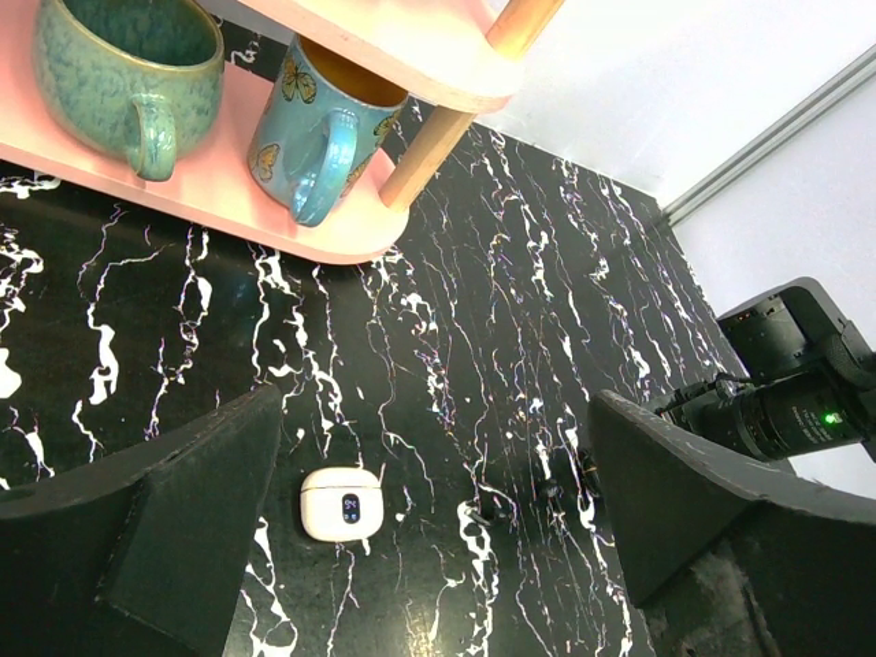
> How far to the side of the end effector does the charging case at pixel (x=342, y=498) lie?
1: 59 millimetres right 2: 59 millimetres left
2
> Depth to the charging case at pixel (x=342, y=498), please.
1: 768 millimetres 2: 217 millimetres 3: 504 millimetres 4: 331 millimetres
4
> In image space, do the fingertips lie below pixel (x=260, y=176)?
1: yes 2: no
1
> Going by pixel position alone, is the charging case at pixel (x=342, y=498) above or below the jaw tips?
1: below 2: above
1
